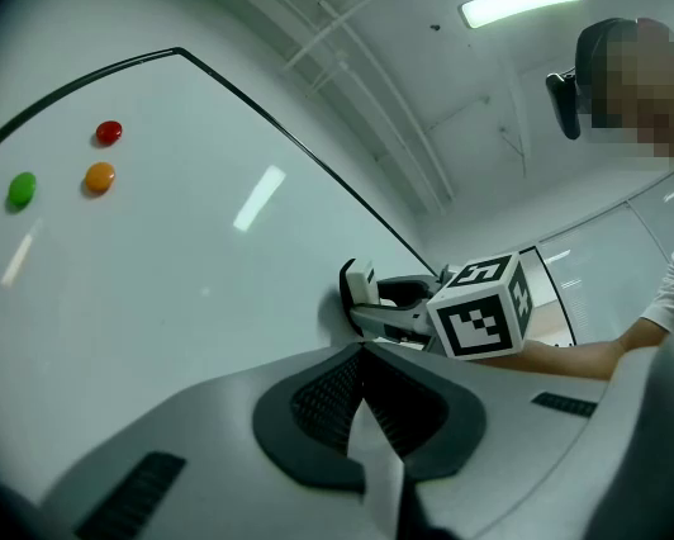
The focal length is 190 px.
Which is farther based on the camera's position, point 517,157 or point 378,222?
point 517,157

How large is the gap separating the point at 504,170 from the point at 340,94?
2329 mm

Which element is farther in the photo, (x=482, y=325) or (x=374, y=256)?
(x=374, y=256)

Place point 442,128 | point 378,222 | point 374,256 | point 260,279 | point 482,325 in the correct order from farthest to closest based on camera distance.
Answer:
point 442,128 → point 378,222 → point 374,256 → point 260,279 → point 482,325

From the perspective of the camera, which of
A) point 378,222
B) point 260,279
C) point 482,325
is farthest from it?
point 378,222

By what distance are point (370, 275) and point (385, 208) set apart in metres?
1.728

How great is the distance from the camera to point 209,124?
20.0 centimetres

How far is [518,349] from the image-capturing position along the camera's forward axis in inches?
4.31

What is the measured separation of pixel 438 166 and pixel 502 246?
119.6cm

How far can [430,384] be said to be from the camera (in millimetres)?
62

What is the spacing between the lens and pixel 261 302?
199 millimetres

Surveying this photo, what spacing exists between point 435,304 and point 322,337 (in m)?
0.147

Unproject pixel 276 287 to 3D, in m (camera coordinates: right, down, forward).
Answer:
(-0.069, 0.020, 0.218)

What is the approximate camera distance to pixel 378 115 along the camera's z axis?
1.430 meters

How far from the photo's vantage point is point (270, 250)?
227mm

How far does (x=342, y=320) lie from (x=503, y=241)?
240.7cm

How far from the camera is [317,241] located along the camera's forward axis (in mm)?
292

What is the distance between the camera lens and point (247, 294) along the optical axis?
0.191 meters

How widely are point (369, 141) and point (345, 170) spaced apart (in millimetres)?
932

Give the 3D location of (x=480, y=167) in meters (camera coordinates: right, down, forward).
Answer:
(1.897, -1.341, 1.922)

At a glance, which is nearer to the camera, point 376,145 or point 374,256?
point 374,256

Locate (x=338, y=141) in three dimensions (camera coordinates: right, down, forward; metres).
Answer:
(-0.001, -1.087, 1.418)

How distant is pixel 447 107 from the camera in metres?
1.417
